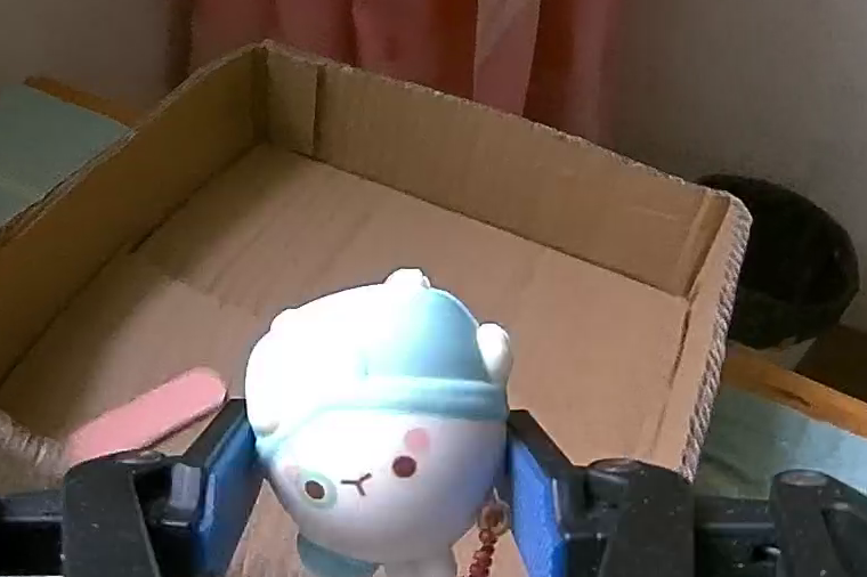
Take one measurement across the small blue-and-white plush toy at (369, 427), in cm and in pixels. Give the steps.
Physical size ≈ 3.8 cm
Endpoints: (250, 420), (505, 437)
Size in pixels = √((505 − 250)² + (437 − 420)²) = 256 px
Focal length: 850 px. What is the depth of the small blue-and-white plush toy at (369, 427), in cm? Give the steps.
Distance from the camera = focal length × physical size / size in pixels = 850 × 3.8 / 256 = 12.6 cm
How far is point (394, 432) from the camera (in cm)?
11.6
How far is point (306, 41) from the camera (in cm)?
69.4
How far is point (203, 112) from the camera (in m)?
0.395
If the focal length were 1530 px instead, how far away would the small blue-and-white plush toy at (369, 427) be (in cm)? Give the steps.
Distance from the camera = focal length × physical size / size in pixels = 1530 × 3.8 / 256 = 22.7 cm
